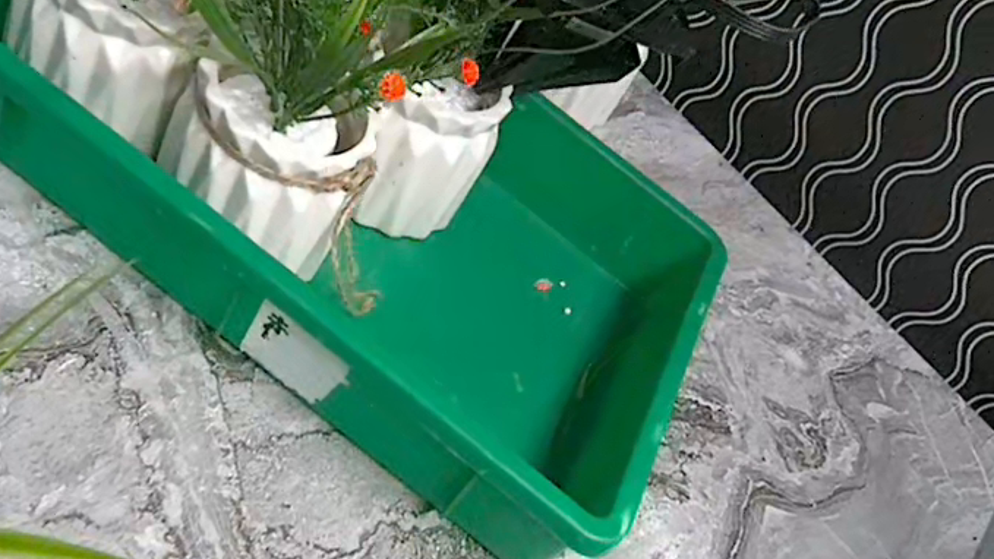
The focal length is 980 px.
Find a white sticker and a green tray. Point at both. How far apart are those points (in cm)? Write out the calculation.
White sticker: pixel (300, 363), depth ≈ 42.4 cm
Green tray: pixel (505, 375), depth ≈ 51.7 cm
Offset in the image plane ≈ 9.3 cm
Depth offset = 51.7 - 42.4 = 9.3 cm
Distance = √(offset in the image plane² + depth offset²) = √(9.3² + 9.3²) = 13.2 cm
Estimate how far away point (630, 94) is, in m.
0.78
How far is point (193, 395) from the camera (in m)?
0.42
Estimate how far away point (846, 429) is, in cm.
63.5
